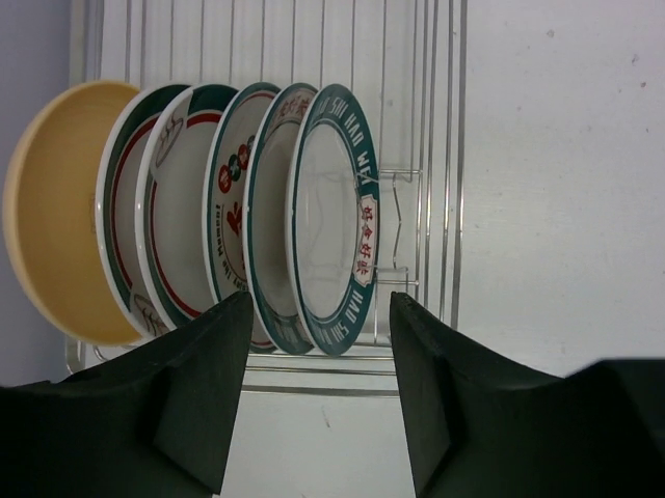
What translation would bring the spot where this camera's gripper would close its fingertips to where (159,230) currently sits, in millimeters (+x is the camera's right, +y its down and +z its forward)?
(-102, -31, 98)

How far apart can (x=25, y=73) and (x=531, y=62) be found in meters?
0.49

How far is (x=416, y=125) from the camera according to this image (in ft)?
1.35

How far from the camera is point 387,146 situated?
412mm

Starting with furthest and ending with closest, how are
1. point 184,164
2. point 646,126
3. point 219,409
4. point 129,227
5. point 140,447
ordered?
point 646,126 > point 184,164 > point 129,227 > point 219,409 > point 140,447

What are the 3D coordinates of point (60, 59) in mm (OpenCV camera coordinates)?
(-277, -197, 405)

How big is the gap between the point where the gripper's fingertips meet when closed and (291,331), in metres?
0.15

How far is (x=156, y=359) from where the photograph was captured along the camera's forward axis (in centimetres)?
8.4

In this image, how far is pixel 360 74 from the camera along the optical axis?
411 mm

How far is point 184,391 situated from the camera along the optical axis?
84 mm

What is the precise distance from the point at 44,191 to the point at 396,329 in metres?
0.23

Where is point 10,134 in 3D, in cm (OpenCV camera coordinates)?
(-29.1, -10.8, 36.0)

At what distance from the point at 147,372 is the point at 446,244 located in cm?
37.0

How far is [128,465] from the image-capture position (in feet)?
0.21

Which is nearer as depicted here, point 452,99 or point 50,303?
point 50,303

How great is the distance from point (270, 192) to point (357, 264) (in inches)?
5.55

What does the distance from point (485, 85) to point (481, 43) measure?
0.04 meters

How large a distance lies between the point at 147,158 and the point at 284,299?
124 mm

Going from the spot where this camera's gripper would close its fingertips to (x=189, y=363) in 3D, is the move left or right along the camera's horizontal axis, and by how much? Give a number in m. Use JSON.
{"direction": "left", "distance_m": 0.025}

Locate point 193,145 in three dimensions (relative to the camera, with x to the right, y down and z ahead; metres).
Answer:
(-0.096, -0.074, 0.274)

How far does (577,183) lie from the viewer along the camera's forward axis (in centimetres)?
40.8

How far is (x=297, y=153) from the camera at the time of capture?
223 mm

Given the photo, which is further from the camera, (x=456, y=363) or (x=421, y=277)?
(x=421, y=277)

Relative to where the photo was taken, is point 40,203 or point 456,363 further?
point 40,203

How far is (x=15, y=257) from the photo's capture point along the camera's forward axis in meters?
0.22

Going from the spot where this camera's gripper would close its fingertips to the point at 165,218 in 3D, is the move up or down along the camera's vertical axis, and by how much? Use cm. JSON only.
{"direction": "up", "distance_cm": 3.9}

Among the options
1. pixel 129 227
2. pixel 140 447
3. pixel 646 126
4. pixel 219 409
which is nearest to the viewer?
pixel 140 447
